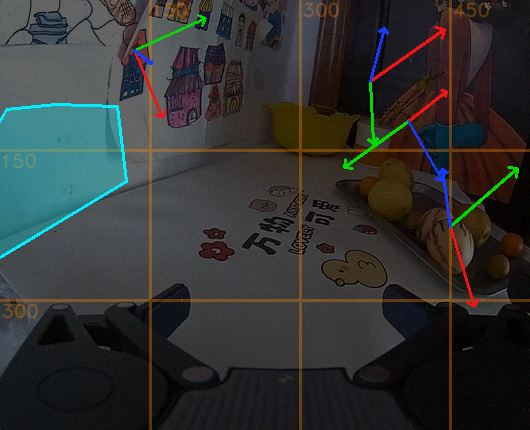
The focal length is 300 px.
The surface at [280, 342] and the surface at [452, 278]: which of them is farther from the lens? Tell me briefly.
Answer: It would be the surface at [452, 278].
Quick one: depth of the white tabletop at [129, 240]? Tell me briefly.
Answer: Maybe 23.6 centimetres.
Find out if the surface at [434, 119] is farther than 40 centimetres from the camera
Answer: Yes
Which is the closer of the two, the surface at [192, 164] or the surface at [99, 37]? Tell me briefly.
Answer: The closer one is the surface at [99, 37].
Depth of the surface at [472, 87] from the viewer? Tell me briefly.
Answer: I'd say 75.8 centimetres.
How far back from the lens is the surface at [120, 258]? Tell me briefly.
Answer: Looks like 21.2 centimetres.
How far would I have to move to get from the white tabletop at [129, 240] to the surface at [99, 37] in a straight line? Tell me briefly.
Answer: About 19.9 centimetres apart.
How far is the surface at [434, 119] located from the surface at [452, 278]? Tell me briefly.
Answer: I'd say 81.8 centimetres.
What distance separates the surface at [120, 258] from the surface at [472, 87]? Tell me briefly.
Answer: That's roughly 107.0 centimetres.
